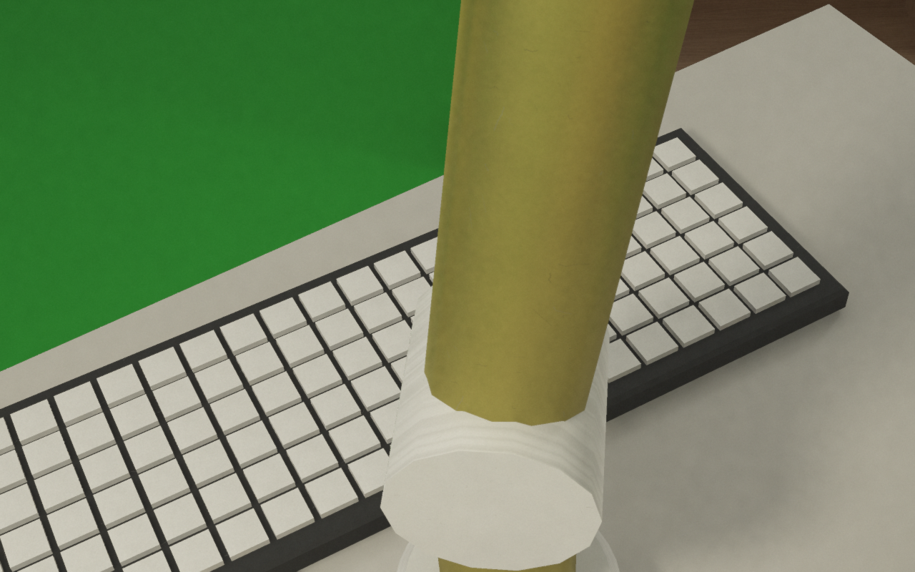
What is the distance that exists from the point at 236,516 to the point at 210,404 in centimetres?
5.8

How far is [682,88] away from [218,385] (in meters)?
0.30

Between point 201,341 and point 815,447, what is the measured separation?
0.875 feet

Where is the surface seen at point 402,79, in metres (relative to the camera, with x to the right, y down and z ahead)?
(-0.084, -0.312, 1.915)

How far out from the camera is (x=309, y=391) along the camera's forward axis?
0.54 meters

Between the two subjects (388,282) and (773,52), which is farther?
(773,52)

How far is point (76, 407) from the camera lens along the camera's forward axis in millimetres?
538

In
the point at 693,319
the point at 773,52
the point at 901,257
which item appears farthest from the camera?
the point at 773,52

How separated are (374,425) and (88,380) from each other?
0.13 meters

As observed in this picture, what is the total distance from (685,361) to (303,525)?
175mm

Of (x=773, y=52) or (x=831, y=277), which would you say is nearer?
(x=831, y=277)

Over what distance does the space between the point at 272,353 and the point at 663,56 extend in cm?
32.9

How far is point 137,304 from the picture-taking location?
1.63m

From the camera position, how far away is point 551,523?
35.7 centimetres

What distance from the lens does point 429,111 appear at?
1.86m

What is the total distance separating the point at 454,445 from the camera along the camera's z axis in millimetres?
338

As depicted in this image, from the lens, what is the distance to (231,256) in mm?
1684

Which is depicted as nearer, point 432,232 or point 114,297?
point 432,232

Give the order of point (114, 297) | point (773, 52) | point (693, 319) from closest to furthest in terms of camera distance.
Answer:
point (693, 319), point (773, 52), point (114, 297)

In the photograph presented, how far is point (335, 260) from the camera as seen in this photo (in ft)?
2.01

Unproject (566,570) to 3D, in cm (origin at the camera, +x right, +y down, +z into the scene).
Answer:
(3.6, 9.4, 42.1)

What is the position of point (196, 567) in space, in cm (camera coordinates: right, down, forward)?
(-10.0, 10.7, 48.4)

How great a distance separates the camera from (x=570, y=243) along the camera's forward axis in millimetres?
288
